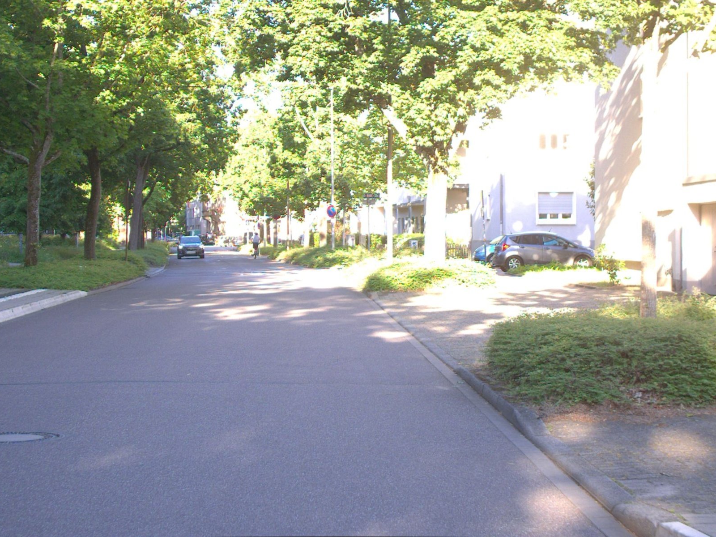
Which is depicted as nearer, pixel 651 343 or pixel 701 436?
pixel 701 436

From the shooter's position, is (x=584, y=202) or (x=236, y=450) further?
(x=584, y=202)

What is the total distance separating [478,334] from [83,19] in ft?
74.2

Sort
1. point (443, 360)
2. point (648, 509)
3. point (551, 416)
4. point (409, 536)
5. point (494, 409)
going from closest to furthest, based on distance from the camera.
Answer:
1. point (409, 536)
2. point (648, 509)
3. point (551, 416)
4. point (494, 409)
5. point (443, 360)

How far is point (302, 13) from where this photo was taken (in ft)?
124

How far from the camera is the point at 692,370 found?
12851mm

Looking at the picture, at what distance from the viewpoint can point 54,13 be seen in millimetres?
41473

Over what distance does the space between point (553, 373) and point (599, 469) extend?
2.81 meters

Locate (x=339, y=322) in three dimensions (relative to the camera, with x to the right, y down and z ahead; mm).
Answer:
(-315, 920, 26333)

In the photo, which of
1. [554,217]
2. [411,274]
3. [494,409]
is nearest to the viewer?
[494,409]

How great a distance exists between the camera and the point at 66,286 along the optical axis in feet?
120

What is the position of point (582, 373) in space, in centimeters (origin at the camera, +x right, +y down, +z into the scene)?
(189, 88, 1292)

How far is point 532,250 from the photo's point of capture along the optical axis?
58.1 meters

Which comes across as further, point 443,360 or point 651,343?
point 443,360

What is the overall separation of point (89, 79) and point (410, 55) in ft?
30.3

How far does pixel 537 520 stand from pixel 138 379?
814 cm

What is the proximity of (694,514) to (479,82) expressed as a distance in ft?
93.9

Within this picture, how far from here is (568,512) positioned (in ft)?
30.6

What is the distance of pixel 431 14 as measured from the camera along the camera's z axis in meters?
35.0

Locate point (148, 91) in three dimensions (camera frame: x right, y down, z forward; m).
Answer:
(-6.08, -5.13, 44.50)

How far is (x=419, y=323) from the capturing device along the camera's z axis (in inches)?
1028

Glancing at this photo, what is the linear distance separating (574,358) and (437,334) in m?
10.3

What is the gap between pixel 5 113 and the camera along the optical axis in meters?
49.1
